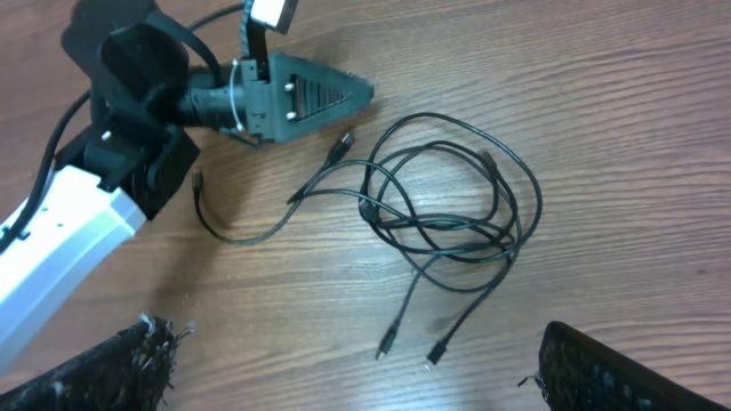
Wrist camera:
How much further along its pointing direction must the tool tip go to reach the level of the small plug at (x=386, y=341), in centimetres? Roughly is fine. 25
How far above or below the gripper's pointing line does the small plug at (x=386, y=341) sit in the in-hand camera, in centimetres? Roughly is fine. down by 25
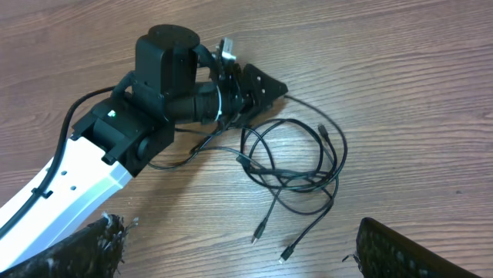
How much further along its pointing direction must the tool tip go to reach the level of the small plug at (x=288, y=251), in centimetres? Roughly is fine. 24
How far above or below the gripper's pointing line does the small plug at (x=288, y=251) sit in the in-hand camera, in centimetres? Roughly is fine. down by 29
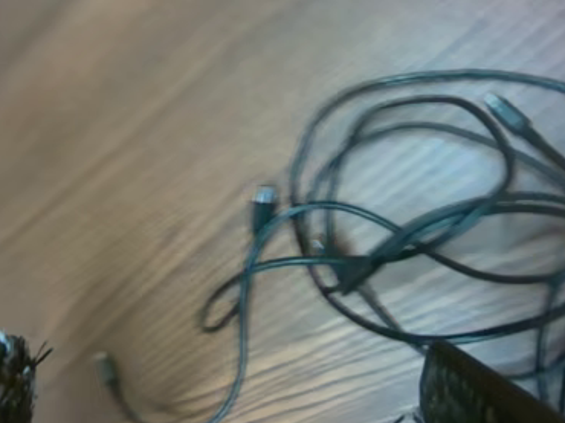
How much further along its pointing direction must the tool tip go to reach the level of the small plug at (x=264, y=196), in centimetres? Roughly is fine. 26
